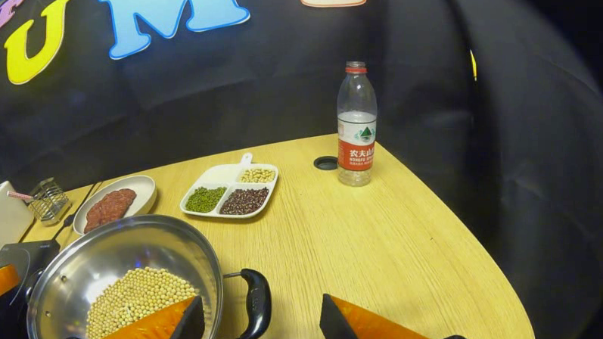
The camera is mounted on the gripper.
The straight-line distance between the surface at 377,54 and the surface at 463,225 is 501 mm.
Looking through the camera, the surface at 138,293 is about 208 mm away.
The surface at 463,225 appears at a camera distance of 289 mm.
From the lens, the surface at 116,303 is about 188 mm away.
